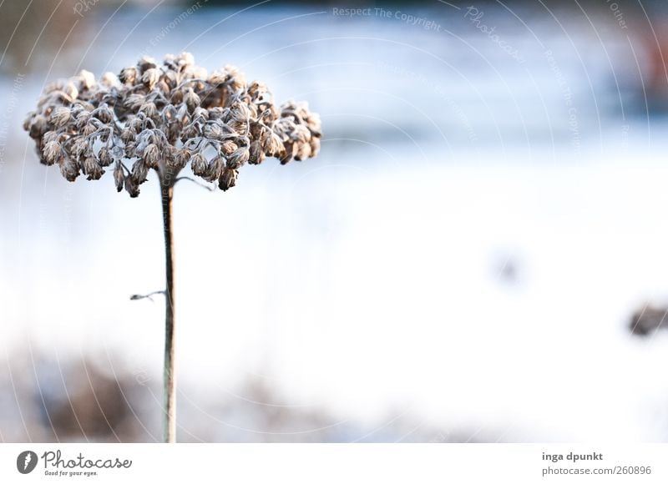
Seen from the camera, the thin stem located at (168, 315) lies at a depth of 26.3 centimeters.
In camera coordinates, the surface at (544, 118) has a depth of 37.8 centimeters.
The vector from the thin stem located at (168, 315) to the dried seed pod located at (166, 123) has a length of 5.3 centimeters.
